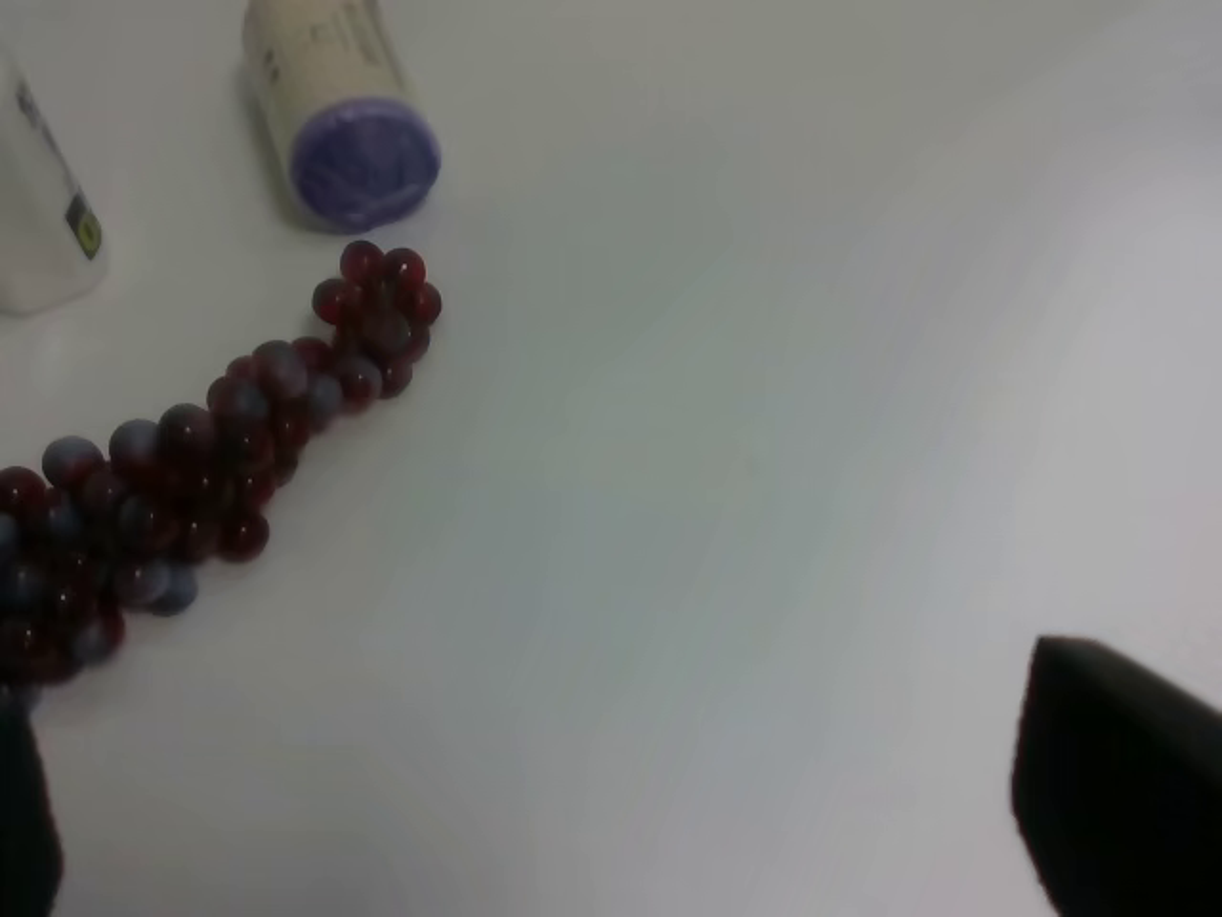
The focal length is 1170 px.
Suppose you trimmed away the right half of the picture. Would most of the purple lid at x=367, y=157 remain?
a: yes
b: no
a: yes
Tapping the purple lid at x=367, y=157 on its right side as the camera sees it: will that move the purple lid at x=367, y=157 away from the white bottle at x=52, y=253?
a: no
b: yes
a: no
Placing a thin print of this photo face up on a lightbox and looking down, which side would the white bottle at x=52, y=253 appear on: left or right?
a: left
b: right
a: left
